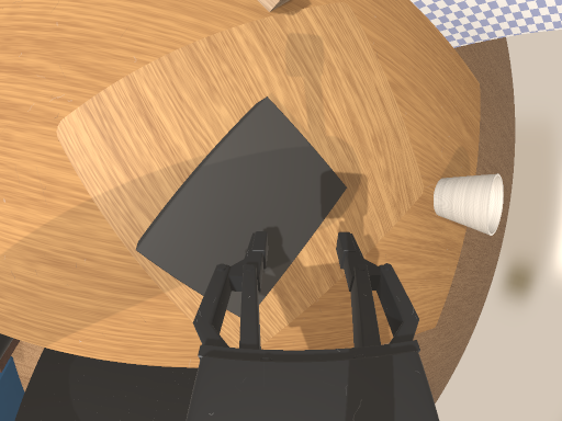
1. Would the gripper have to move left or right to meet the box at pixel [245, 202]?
Left.
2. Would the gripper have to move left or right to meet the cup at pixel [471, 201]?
Right.
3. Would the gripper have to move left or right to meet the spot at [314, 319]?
Right.
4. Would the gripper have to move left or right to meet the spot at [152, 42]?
Left.
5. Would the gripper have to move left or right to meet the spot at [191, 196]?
Left.
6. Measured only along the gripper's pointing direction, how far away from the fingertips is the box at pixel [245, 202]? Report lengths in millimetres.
Around 26 millimetres.
